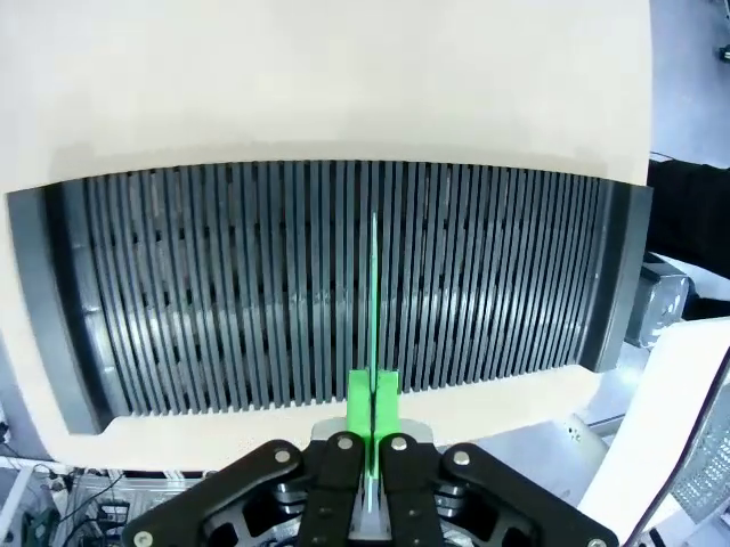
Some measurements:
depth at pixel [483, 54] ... 10.3 inches
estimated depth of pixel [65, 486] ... 46.2 inches
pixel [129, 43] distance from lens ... 7.9 inches
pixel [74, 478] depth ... 46.9 inches
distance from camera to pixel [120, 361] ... 9.9 inches
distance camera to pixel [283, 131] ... 9.9 inches
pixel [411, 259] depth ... 11.1 inches
